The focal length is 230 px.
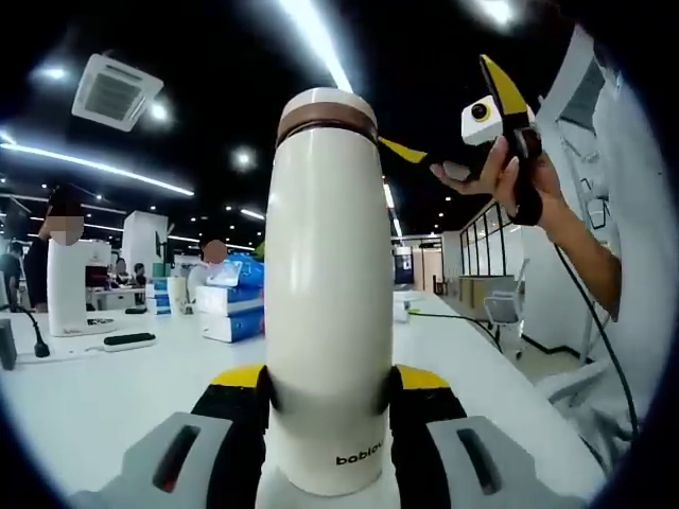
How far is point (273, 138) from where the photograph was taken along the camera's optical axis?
9.088 feet

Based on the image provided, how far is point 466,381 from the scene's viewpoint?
20.0cm

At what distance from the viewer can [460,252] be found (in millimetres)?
5888

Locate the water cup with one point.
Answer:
[325, 297]

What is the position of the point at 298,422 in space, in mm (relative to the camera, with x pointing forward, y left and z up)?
(79, 17, -69)

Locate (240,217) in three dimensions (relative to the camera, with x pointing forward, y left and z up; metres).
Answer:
(5.585, 2.601, 1.201)

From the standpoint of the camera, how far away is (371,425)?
3.27 inches

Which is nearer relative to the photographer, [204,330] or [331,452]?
[331,452]

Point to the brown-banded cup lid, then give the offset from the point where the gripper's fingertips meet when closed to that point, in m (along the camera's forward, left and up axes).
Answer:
(327, 113), offset (-0.026, 0.002, 0.127)

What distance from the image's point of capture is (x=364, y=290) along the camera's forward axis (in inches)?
3.56

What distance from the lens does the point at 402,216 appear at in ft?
19.39

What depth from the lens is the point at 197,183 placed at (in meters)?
3.71

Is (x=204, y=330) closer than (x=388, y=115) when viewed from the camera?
Yes

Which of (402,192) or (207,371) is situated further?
(402,192)

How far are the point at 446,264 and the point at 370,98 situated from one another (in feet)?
16.57

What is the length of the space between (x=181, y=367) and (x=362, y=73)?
248.6 centimetres

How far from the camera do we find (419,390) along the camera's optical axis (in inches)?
3.04

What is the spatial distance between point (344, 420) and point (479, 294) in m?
4.24

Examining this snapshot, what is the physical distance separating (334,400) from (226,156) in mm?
3870
